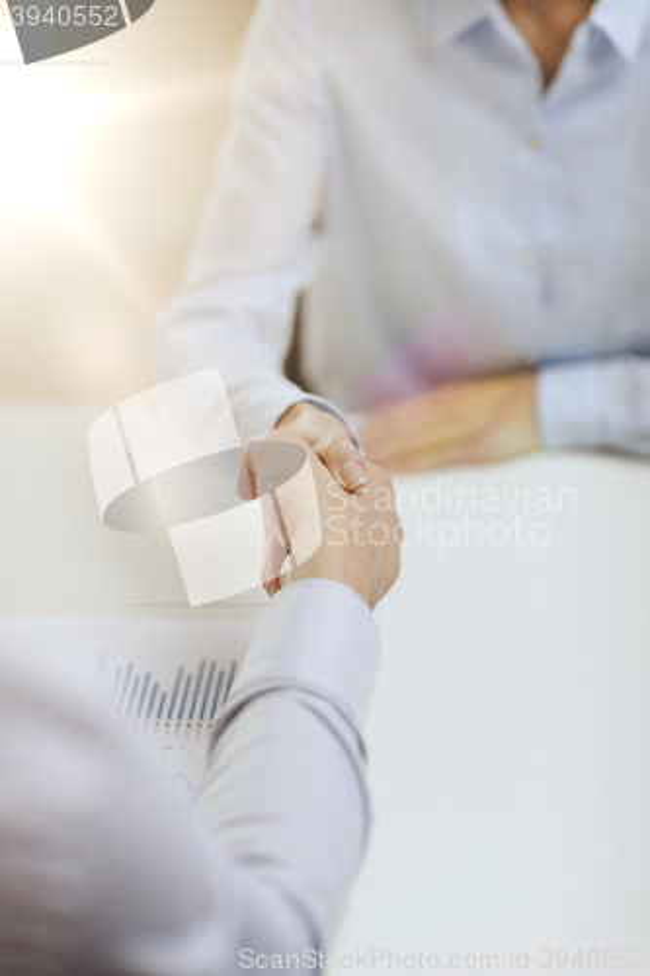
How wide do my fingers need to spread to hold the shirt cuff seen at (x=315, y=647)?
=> 90 mm
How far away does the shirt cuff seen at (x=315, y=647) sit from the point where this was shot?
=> 767 mm
